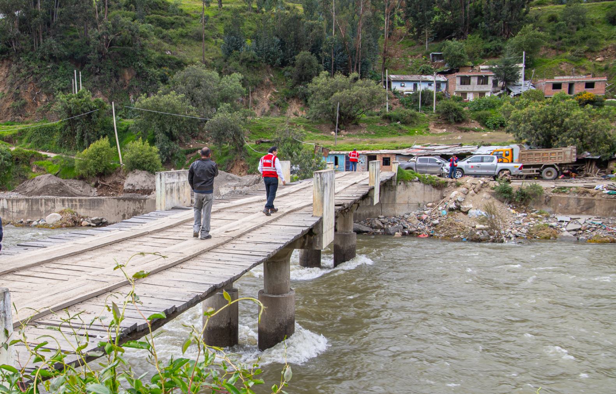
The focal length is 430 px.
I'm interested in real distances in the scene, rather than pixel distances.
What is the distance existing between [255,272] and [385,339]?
6055mm

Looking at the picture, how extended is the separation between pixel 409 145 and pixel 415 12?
4427cm

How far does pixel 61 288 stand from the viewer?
185 inches

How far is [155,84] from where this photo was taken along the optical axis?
46750 mm

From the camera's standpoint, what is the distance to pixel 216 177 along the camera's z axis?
2789 cm

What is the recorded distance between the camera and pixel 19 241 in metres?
19.9

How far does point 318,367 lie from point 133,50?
4786 centimetres

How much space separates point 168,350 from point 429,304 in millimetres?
6396

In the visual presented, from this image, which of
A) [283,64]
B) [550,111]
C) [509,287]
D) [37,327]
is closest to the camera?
[37,327]

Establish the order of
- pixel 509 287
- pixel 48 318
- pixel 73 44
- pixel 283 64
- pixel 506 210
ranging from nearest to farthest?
pixel 48 318 → pixel 509 287 → pixel 506 210 → pixel 73 44 → pixel 283 64

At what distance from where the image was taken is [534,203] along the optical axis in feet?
67.0

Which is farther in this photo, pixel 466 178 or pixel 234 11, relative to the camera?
pixel 234 11

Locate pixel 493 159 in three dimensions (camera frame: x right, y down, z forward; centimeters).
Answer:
(1011, -206, 2356)

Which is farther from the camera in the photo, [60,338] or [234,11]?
[234,11]

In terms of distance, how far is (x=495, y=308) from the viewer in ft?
35.3

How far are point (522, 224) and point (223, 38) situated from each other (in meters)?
49.1

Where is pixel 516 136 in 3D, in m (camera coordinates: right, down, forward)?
(13.18, -3.80, 27.44)

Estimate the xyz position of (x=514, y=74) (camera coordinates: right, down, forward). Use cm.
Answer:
(2412, -1436, 5069)

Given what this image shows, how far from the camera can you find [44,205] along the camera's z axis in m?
25.4

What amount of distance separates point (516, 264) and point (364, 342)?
8007mm

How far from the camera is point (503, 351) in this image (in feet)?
27.8

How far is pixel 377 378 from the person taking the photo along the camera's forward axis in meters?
7.54

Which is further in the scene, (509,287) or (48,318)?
(509,287)
